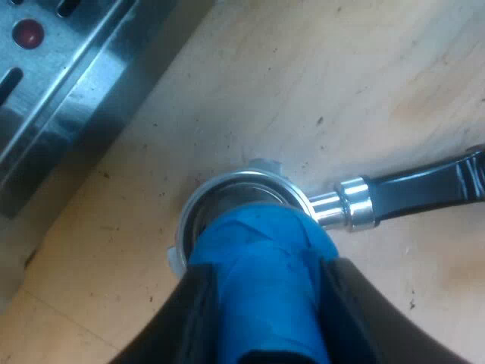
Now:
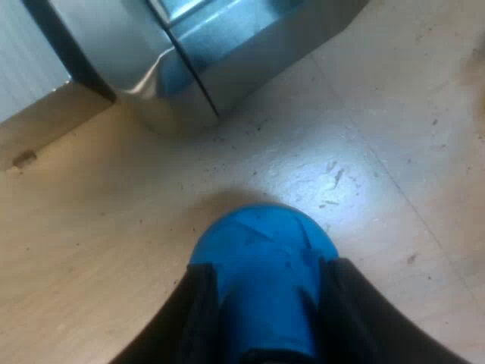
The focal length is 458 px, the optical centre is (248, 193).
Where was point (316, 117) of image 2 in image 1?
[48, 339]
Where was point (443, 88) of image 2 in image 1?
[145, 271]
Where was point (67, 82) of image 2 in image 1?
out of view
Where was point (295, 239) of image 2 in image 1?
moved
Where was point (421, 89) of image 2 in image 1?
[128, 280]
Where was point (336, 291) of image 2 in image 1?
on the gripper
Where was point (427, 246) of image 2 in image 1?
out of view
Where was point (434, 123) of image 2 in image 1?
[149, 301]
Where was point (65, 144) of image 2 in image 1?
out of view
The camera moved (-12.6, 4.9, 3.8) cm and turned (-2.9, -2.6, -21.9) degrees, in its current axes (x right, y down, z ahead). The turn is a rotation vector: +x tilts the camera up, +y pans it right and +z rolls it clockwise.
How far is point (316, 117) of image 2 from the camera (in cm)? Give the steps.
In image 1: (48, 339)
Lens distortion: small
Without the rotation = (48, 339) rotated by (2.9, 2.6, 21.9) degrees = (40, 234)
Disparity in x = 40 - 316 = -276 px
Pixels from centre = 40 - 248 = -208 px
Depth = (focal length · move right - pixels from centre · move ahead) / disparity = (458 · (-12.6) - (-208) · 3.8) / (-276) = (-5770.8 - (-790.4)) / (-276) = -4980.4 / (-276) = 18.0 cm
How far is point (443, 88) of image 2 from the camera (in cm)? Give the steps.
In image 1: (145, 271)
Lens distortion: small
Without the rotation = (145, 271) rotated by (2.9, 2.6, 21.9) degrees = (150, 208)
Disparity in x = 150 - 443 = -293 px
Pixels from centre = 150 - 248 = -98 px
Depth = (focal length · move right - pixels from centre · move ahead) / disparity = (458 · (-12.6) - (-98) · 3.8) / (-293) = (-5770.8 - (-372.4)) / (-293) = -5398.4 / (-293) = 18.4 cm
